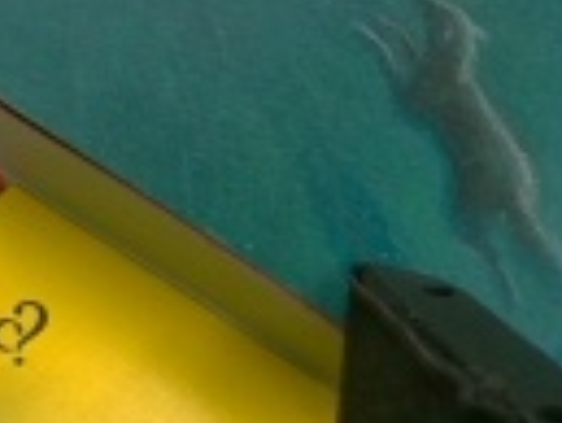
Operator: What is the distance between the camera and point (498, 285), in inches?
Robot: Approx. 4.0 in.
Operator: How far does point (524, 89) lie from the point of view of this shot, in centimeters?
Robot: Approx. 11.0 cm.
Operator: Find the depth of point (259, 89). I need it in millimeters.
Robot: Approx. 106 mm.
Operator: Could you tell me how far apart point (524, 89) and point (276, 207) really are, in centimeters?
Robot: Approx. 3.0 cm.
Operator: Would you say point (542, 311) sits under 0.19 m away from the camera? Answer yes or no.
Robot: Yes.
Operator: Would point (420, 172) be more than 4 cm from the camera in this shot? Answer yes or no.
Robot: Yes.
